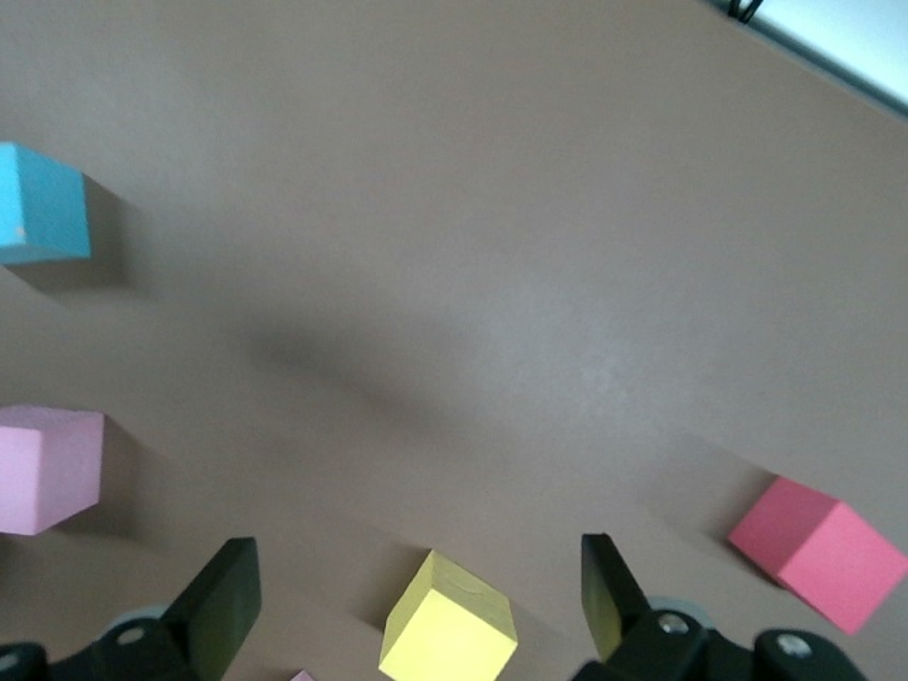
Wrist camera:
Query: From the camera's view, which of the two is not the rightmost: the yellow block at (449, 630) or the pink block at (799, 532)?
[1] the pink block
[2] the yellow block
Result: [2] the yellow block
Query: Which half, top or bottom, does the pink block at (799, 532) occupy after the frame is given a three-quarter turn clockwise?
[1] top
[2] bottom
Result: [1] top
